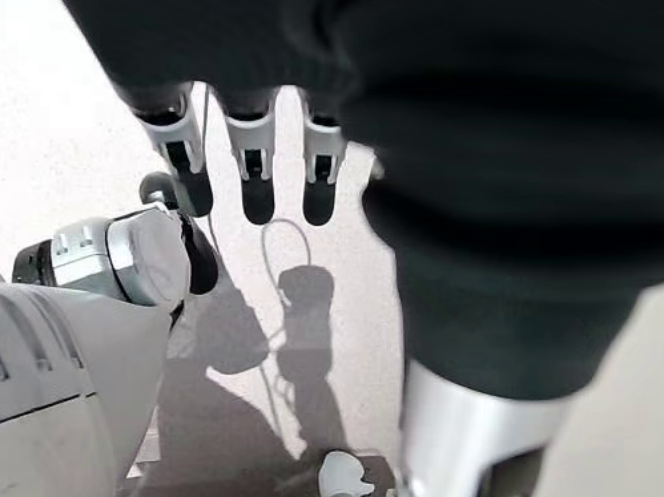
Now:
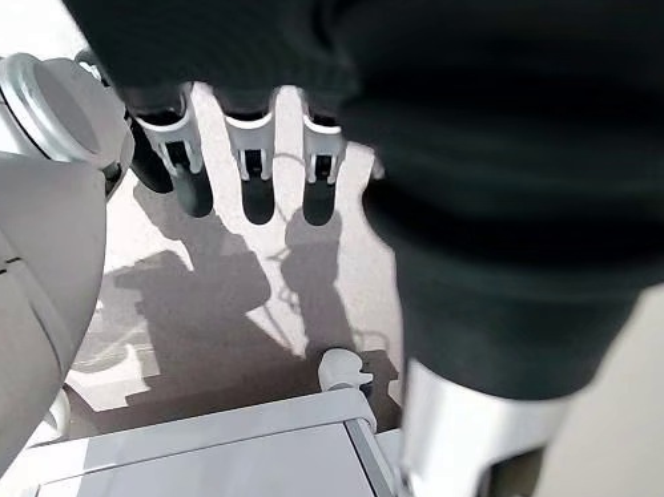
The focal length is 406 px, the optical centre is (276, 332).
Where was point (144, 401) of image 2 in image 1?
[142, 491]
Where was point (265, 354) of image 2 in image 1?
[264, 447]
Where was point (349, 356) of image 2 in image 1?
[350, 461]
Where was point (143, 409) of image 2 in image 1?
out of view
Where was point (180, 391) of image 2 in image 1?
[178, 481]
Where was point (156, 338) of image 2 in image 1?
[164, 425]
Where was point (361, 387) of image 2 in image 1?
out of view
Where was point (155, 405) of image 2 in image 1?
[152, 496]
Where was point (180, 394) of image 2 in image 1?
[177, 484]
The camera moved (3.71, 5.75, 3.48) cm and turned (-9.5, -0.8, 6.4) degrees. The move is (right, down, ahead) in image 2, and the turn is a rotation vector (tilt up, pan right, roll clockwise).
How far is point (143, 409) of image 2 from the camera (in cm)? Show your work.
Match in image 1: out of view, so can't triangulate
Depth: about 82.9 cm
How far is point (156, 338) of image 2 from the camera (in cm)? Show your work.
Match in image 1: (164, 425)
Lens distortion: small
Corrected for the turn = (164, 425) rotated by (9.5, 0.8, -6.4) degrees = (180, 367)
Disparity in y = 367 - 338 = 29 px
Pixels from centre = 367 - 332 = 35 px
Depth = (focal length * move down - pixels from centre * move ahead) / disparity = (406 * 5.75 - 35 * 3.48) / 29 = (2334.5 - 121.8) / 29 = 2212.7 / 29 = 76.3 cm
